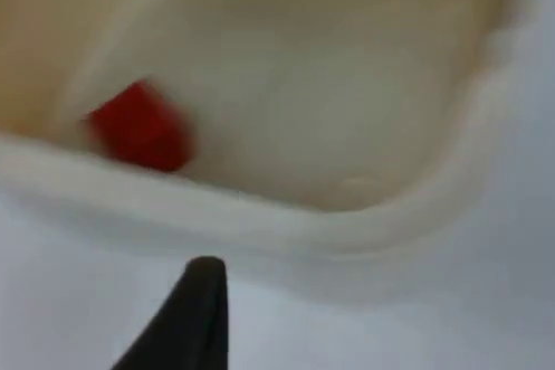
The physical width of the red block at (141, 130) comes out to 5.3cm.
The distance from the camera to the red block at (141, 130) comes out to 46.1cm.
